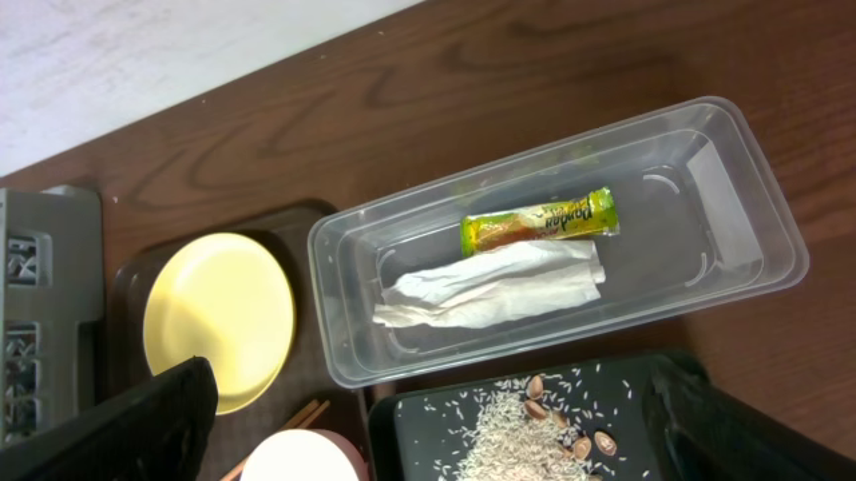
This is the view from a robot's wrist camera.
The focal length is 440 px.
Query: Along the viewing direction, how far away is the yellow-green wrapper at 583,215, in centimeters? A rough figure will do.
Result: 36 cm
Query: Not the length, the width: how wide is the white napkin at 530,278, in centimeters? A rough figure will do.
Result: 6 cm
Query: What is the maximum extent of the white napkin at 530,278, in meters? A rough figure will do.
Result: 0.20 m
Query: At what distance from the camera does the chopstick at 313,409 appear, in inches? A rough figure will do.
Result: 17 in
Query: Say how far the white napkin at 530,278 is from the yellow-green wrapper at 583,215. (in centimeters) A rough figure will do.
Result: 7 cm
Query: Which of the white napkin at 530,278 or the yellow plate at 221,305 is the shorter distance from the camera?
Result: The white napkin
